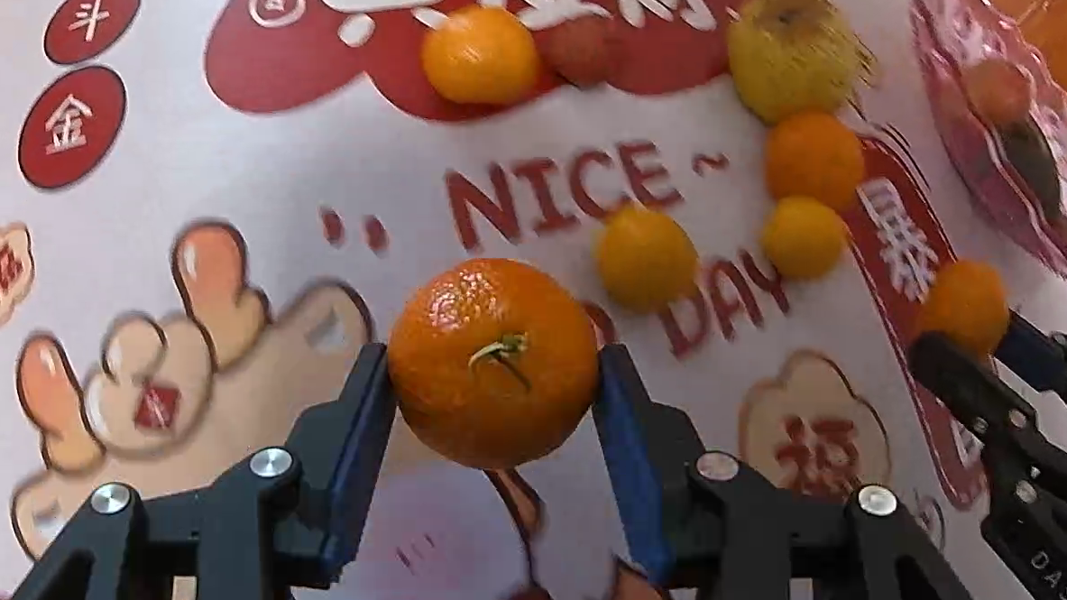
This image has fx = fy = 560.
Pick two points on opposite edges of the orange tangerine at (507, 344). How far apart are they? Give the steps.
Physical span: about 4.4 cm
Edge pixels: (425, 445), (558, 284)
Span in the image = sqrt((558 - 425)^2 + (445 - 284)^2) = 209 px
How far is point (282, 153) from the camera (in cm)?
19.2
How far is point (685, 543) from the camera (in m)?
0.06
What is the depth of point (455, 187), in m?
0.20
